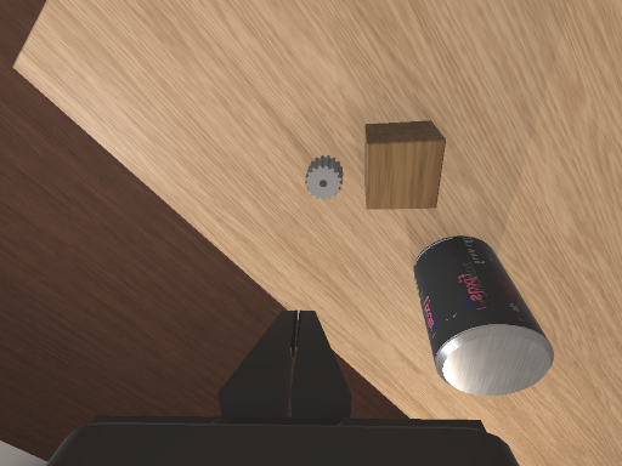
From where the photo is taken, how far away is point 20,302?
70.08 inches

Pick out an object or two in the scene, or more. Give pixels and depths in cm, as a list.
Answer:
- block (402, 165): 21.1 cm
- gear (326, 174): 24.7 cm
- can (478, 319): 20.9 cm

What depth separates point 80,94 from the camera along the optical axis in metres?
0.258

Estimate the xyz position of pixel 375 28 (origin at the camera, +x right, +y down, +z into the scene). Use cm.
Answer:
(4.3, -13.5, 21.2)

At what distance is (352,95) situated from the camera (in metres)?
0.236

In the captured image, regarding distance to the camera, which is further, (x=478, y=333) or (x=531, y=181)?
(x=531, y=181)

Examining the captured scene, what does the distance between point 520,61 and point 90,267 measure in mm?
1837

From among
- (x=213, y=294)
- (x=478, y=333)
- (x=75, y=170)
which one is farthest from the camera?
(x=213, y=294)

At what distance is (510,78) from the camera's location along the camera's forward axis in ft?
0.719

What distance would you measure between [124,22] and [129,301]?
68.21 inches

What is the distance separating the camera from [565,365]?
0.367m

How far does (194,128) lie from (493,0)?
0.735 ft

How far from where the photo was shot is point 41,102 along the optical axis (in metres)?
1.139

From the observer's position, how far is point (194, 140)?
10.57 inches

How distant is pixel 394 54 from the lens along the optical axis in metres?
0.219

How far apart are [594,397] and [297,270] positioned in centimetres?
39.7

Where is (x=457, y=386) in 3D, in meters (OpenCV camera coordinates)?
(0.105, 0.111, 0.232)

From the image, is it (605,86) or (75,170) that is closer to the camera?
(605,86)
